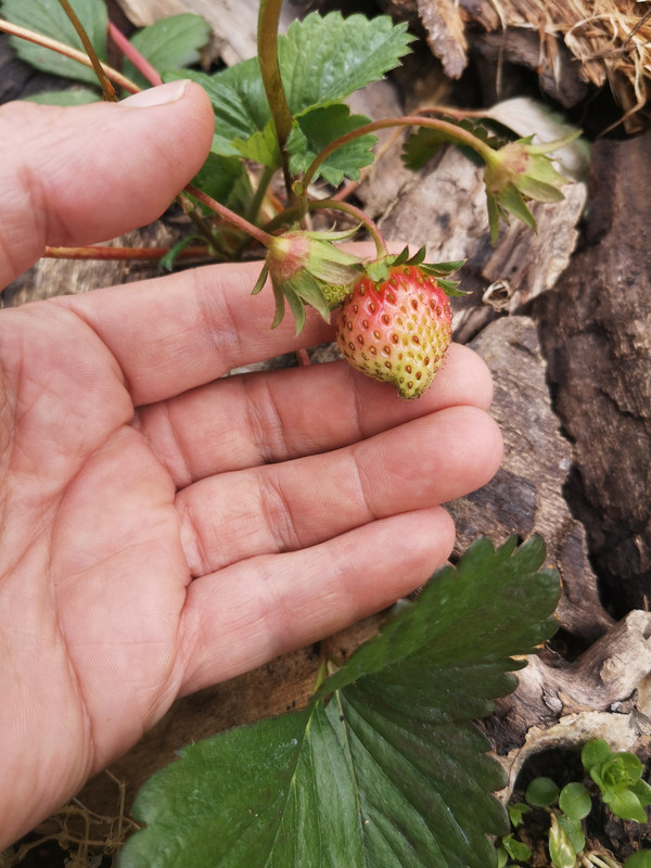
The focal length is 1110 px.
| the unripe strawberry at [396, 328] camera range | 22.1 cm. |
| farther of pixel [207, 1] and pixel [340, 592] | Pixel [207, 1]. |
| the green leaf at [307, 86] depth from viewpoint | 26.3 cm. |
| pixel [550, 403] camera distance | 27.4 cm. |
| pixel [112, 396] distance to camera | 24.4 cm. |
